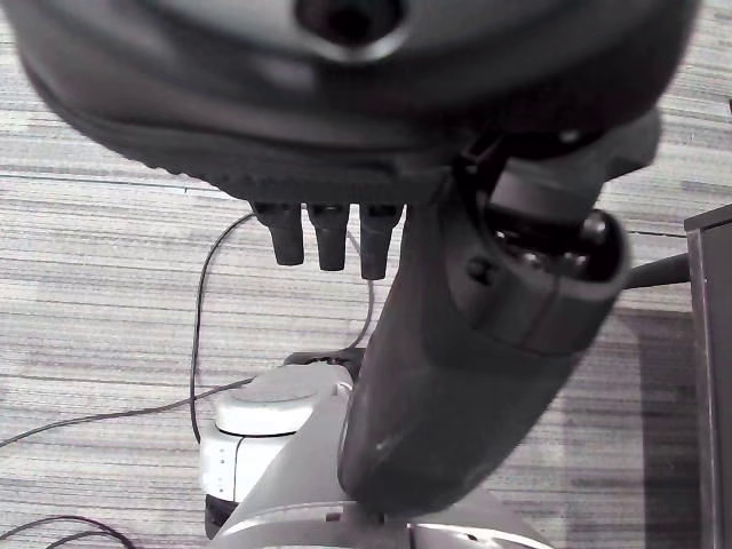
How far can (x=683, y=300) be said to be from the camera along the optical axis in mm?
684

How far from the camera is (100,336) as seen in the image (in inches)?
21.15

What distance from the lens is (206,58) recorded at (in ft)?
0.130

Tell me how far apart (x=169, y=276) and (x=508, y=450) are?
0.602 meters

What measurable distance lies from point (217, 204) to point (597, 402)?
0.769 metres

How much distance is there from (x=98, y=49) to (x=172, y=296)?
1.931 ft

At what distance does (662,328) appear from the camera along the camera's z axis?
0.674m

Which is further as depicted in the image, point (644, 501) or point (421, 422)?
point (644, 501)

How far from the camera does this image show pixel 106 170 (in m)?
0.570

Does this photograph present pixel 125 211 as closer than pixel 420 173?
No

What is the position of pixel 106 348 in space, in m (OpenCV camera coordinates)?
(-0.400, 0.092, 0.536)

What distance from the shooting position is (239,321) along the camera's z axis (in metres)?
0.564

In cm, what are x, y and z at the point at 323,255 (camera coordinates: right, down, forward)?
(-2.2, -1.6, 16.8)

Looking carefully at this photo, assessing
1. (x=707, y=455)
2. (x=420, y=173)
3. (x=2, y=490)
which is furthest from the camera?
(x=2, y=490)

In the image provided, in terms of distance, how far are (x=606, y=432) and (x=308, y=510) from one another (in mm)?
741

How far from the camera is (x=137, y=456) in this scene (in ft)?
1.735

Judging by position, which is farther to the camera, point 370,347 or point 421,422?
point 370,347

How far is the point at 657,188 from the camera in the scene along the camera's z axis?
720 millimetres

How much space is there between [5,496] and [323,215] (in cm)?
73.8

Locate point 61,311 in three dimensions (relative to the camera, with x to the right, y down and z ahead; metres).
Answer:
(-0.472, 0.035, 0.536)

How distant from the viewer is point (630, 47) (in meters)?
0.035

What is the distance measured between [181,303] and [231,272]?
90 millimetres

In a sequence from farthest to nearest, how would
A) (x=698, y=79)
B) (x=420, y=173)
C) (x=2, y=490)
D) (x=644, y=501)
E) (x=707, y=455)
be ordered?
(x=698, y=79)
(x=644, y=501)
(x=2, y=490)
(x=707, y=455)
(x=420, y=173)
